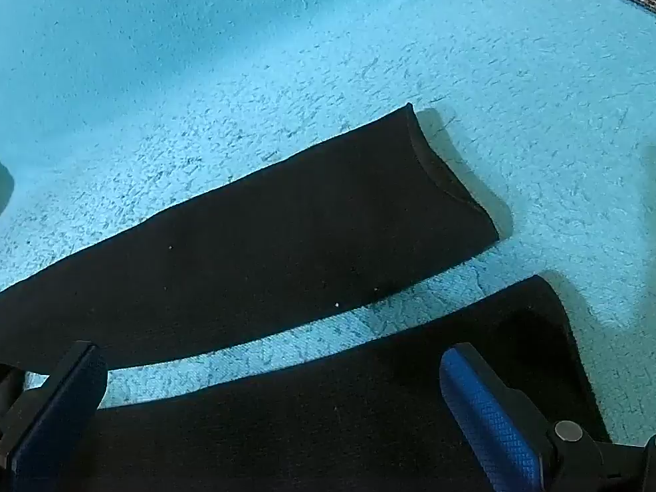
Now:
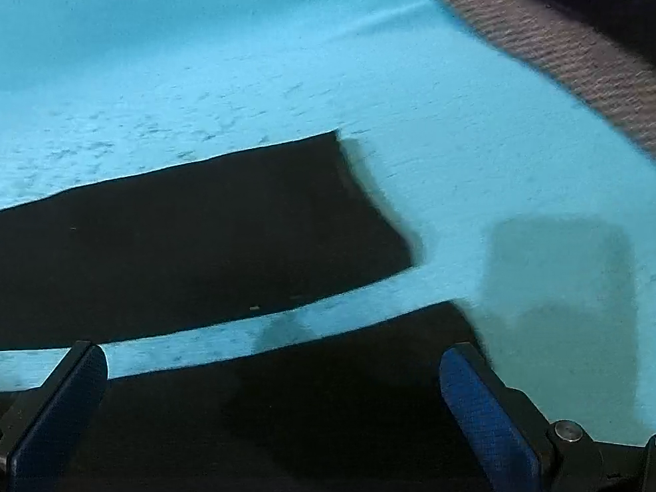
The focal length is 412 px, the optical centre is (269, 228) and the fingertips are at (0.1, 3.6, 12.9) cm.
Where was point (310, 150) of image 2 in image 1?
[386, 130]
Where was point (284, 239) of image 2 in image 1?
[364, 229]
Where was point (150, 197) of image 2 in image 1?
[233, 205]
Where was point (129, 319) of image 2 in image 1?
[219, 328]
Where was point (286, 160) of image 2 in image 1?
[361, 145]
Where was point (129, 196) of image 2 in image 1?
[215, 207]
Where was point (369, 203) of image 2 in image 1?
[449, 177]
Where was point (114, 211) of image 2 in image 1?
[201, 223]
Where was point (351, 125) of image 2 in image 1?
[429, 94]
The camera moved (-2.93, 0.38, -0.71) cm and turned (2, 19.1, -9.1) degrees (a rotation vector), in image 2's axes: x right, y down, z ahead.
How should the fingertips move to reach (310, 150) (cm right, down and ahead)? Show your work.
Same point in image 1: (386, 130)
Lens distortion: too large to triangulate
Depth ≈ 24.6 cm
Right of the camera = (x - centre x) × depth / focal length = (310 - 269) × 24.6 / 412 = 2.4 cm
Down from the camera = (y - centre y) × depth / focal length = (150 - 228) × 24.6 / 412 = -4.7 cm
Offset = (right, down, depth) - fingertips = (2.4, -4.7, 24.6) - (0.1, 3.6, 12.9) = (2.3, -8.3, 11.7) cm
If I closed now, would that point be between the fingertips? no
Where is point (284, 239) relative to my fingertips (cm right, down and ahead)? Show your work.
Same point in image 1: (364, 229)
Lens distortion: small
Corrected for the turn = (364, 229) rotated by (-2, -19.1, 9.1) degrees = (223, 247)
Shift in x = 223 - 284 = -61 px
Pixels from centre = 223 - 269 = -46 px
Depth = (focal length × move right - pixels from centre × move ahead) / shift = (412 × (-2.93) - (-46) × (-0.71)) / (-61) = (-1207.16 - 32.66) / (-61) = -1239.82 / (-61) = 20.3 cm
Right of the camera = (x - centre x) × depth / focal length = (284 - 269) × 20.3 / 412 = 0.7 cm
Down from the camera = (y - centre y) × depth / focal length = (239 - 228) × 20.3 / 412 = 0.5 cm
Offset = (right, down, depth) - fingertips = (0.7, 0.5, 20.3) - (0.1, 3.6, 12.9) = (0.6, -3.1, 7.4) cm
If I closed now, would that point be between the fingertips? no
